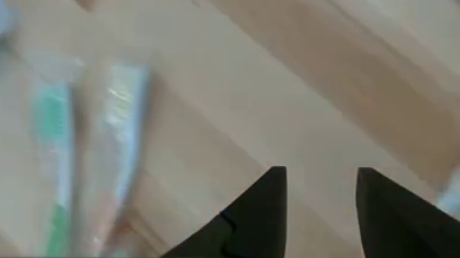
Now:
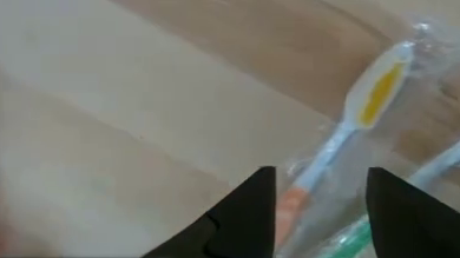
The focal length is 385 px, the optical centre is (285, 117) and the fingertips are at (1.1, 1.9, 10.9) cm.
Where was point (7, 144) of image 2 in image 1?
[162, 150]
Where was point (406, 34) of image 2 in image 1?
out of view
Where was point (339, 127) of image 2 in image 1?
[442, 197]
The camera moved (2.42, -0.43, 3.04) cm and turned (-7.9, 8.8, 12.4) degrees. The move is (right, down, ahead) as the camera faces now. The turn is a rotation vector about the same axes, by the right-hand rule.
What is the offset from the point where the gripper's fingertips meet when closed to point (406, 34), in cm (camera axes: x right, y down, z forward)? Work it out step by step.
Same point in image 1: out of view, so can't triangulate
Depth by eye ≈ 13.6 cm
Right of the camera = (x − centre x) × depth ÷ focal length = (406 − 285) × 13.6 ÷ 385 = 4.3 cm
Down from the camera = (y − centre y) × depth ÷ focal length = (34 − 117) × 13.6 ÷ 385 = -2.9 cm
From the fingertips = (right, down, depth) − fingertips = (4.3, -2.9, 13.6) − (1.1, 1.9, 10.9) = (3.2, -4.8, 2.7) cm
Would closing now pinch that exact spot? no
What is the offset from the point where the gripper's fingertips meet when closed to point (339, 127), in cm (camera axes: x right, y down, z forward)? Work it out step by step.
Same point in image 1: (442, 197)
Lens distortion: small
With the camera's turn undone = (442, 197) rotated by (7.9, -8.8, -12.4) degrees = (382, 114)
Parallax in x = 382 − 339 = 43 px
Pixels from centre = 382 − 285 = 97 px
Depth = (focal length × move right − pixels from centre × move ahead) ÷ parallax = (385 × 2.42 − 97 × 3.04) ÷ 43 = (931.7 − 294.88) ÷ 43 = 636.82 ÷ 43 = 14.8 cm
Right of the camera = (x − centre x) × depth ÷ focal length = (339 − 285) × 14.8 ÷ 385 = 2.1 cm
Down from the camera = (y − centre y) × depth ÷ focal length = (127 − 117) × 14.8 ÷ 385 = 0.4 cm
From the fingertips = (right, down, depth) − fingertips = (2.1, 0.4, 14.8) − (1.1, 1.9, 10.9) = (1.0, -1.5, 3.9) cm
Would closing now pinch that exact spot? no
